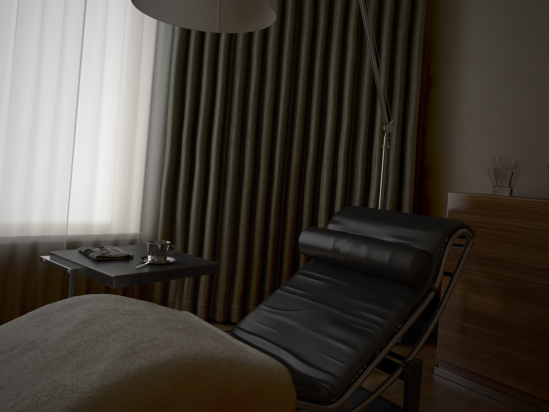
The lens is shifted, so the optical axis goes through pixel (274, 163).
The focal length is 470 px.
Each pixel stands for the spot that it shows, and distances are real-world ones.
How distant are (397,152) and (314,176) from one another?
506 millimetres

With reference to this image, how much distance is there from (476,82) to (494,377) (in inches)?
61.1

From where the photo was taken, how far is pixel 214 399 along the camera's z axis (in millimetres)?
1050

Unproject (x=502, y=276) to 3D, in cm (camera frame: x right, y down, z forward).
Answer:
(101, 50, 210)

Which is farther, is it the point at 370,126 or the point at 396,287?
the point at 370,126

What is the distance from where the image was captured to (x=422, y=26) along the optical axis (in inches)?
109

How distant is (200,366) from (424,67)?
96.9 inches

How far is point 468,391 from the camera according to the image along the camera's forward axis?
2.16 metres

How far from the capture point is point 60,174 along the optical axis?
2579mm

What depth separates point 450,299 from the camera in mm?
2278

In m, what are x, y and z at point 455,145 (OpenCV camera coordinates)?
(1.07, -0.11, 2.79)

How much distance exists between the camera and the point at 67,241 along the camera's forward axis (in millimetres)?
2644

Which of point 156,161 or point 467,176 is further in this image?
point 156,161

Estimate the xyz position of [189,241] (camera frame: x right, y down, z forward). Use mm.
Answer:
(-511, 467, 2847)

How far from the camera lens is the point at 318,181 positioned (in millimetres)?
2920

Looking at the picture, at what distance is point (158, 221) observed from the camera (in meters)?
2.96

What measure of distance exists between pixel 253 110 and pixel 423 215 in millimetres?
1294

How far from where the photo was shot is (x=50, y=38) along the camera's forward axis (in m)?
2.54

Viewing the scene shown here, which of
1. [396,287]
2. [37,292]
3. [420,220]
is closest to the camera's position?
[396,287]

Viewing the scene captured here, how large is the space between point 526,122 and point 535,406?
136 cm

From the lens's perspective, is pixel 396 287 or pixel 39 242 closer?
pixel 396 287

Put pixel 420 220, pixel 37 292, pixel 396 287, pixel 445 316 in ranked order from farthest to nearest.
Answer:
pixel 37 292 → pixel 445 316 → pixel 420 220 → pixel 396 287

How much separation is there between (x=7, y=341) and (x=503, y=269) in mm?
1913
